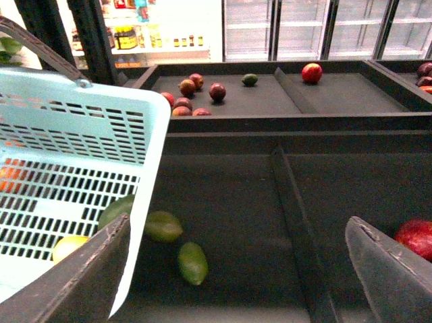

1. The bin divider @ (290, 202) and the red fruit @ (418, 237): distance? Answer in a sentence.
I'd say 253 millimeters.
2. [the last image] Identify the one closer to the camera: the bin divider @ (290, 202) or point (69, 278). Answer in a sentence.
Point (69, 278) is nearer.
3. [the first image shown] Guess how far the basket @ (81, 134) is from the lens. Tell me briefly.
458 millimeters, roughly.
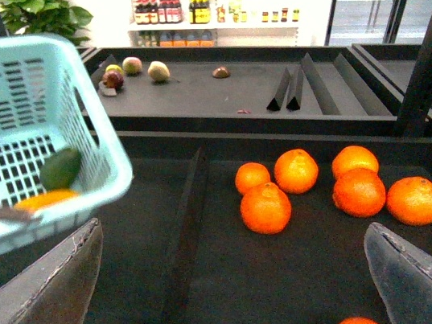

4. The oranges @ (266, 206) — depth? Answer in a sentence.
The oranges @ (266, 206) sit about 591 millimeters away.
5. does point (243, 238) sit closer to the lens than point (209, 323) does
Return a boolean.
false
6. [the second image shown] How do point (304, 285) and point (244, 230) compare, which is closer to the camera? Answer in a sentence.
Point (304, 285) is in front.
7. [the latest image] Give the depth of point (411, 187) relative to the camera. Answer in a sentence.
The camera is 607 millimeters from point (411, 187).
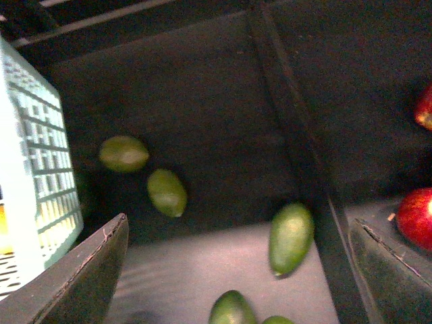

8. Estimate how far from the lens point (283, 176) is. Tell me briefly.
475 millimeters, roughly.
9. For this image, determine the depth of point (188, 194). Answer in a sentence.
Its depth is about 484 millimeters.
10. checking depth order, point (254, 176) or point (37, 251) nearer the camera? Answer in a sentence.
It looks like point (37, 251) is nearer.
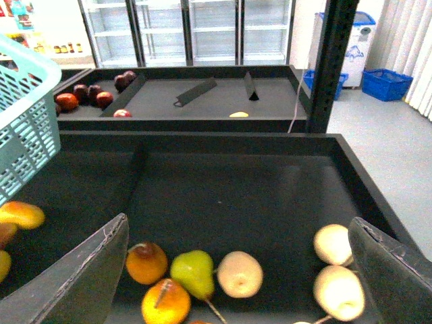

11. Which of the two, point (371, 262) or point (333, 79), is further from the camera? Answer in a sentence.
That would be point (333, 79).
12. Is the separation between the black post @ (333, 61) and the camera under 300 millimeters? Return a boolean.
false
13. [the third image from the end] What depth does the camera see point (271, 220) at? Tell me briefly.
Depth: 592 millimeters.
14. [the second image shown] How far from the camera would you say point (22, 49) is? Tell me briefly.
Looks like 463 millimeters.
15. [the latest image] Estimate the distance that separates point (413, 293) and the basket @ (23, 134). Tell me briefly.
Best guess: 451 millimeters.
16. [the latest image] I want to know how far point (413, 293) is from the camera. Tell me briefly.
Close to 71 millimeters.
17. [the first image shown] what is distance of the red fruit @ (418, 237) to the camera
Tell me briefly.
Around 521 millimeters.
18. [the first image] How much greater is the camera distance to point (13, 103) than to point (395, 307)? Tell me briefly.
Roughly 325 millimeters.
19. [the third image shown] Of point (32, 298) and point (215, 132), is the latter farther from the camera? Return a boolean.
true
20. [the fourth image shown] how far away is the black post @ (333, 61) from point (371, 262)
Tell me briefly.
About 761 millimeters.
